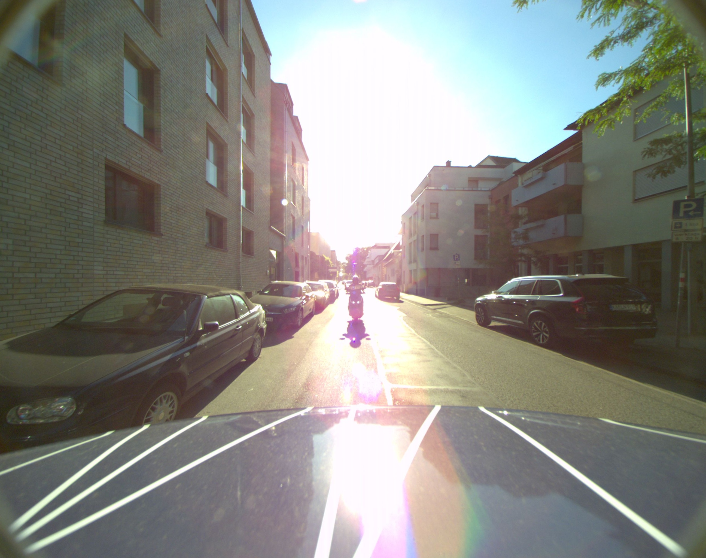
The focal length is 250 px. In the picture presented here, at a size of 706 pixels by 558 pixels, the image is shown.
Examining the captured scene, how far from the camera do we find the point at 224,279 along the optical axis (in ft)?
31.0

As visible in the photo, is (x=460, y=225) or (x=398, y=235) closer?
(x=460, y=225)

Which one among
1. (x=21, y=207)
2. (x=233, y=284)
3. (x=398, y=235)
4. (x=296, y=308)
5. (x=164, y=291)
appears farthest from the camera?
(x=398, y=235)

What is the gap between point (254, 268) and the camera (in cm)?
1227

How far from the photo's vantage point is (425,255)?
23.1m

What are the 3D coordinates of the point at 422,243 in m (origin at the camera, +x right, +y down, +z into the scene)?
(6.67, -3.72, 24.31)

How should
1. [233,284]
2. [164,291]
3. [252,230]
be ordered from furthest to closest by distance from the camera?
[252,230] → [233,284] → [164,291]

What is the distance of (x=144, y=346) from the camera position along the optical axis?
2672 millimetres

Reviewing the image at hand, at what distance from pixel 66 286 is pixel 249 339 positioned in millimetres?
3299

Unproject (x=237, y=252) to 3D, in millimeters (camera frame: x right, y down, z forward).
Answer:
(-4960, -1218, 10544)

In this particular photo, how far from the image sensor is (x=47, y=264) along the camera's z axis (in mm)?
4030

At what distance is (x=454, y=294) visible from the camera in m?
23.4

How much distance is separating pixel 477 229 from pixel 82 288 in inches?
1001

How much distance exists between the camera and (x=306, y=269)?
25332 millimetres

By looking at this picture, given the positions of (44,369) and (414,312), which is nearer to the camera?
(44,369)

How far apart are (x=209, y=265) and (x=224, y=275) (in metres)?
1.00

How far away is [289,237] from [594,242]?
18412mm

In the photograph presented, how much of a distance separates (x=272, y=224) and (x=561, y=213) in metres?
19.2

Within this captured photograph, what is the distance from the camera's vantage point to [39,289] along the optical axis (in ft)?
12.9

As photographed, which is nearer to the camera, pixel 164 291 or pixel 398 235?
pixel 164 291

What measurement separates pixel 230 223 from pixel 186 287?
354 centimetres

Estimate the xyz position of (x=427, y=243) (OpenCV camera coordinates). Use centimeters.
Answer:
(682, -357, 2308)

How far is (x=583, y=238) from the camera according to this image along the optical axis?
13.2m
